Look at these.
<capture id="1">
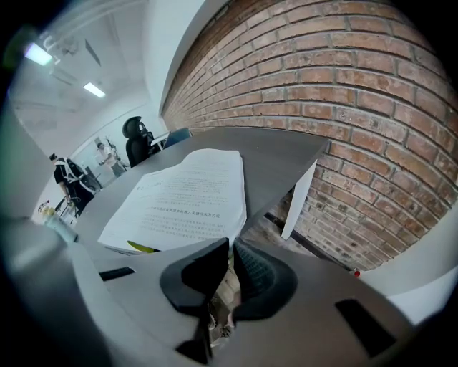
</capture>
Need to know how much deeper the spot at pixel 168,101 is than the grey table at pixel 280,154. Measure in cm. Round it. 144 centimetres.
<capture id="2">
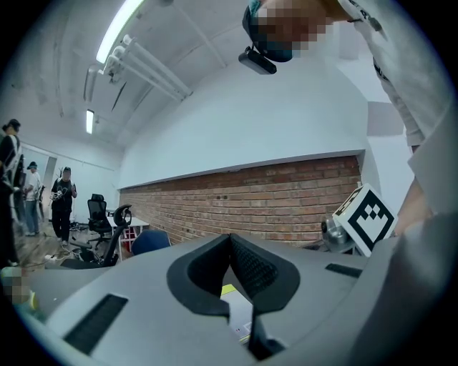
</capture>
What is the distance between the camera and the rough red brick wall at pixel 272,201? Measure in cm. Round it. Roughly 77 centimetres.
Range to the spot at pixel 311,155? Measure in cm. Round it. It's about 59 centimetres away.
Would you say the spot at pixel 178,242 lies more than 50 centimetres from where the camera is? yes
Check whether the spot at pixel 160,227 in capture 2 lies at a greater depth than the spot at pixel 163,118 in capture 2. no
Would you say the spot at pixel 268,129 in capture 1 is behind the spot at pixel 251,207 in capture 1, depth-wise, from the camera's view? yes
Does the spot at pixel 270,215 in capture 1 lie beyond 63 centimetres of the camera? yes
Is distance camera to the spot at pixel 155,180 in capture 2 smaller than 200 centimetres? yes
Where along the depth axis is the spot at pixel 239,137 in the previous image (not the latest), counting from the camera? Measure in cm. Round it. Depth: 44 centimetres.
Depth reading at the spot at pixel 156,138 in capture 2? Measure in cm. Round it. That's 162 centimetres.
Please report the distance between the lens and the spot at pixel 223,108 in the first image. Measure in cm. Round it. Estimated at 65 centimetres.
